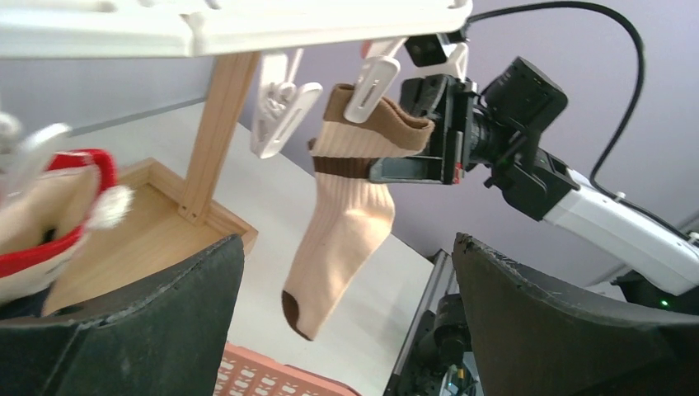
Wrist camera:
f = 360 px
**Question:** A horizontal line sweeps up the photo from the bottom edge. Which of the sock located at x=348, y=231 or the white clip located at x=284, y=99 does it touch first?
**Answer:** The sock.

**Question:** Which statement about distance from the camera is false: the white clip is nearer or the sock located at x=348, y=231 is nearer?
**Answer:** The sock is nearer.

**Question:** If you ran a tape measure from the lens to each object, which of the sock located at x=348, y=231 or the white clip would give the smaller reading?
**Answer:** The white clip.

